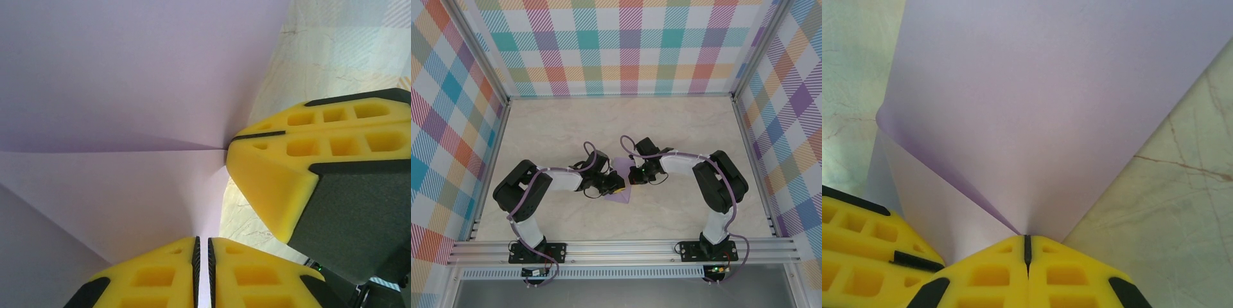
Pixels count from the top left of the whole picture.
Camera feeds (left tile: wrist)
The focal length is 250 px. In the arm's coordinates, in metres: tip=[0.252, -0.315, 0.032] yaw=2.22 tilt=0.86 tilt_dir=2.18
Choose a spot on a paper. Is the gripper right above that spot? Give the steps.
Paper: at (116, 84)
Spot straight below the gripper: (176, 231)
Error right in the picture ≈ -0.016 m
Error up in the picture ≈ 0.061 m
Picture right, in the arm's axes = (cos(yaw), sin(yaw)) = (cos(2.22), sin(2.22)) = (-0.605, 0.797)
Picture up, in the arm's axes = (-sin(yaw), cos(yaw)) = (-0.797, -0.605)
Move = error right × picture right + error up × picture up = -0.016 × (-0.605, 0.797) + 0.061 × (-0.797, -0.605) = (-0.039, -0.050) m
Goal = tip + move = (0.252, -0.315) + (-0.039, -0.050) = (0.213, -0.365) m
Length of the move = √((-0.039)² + (-0.050)²) = 0.063 m
Lined up (within 0.02 m)? 0.063 ≥ 0.02, so no
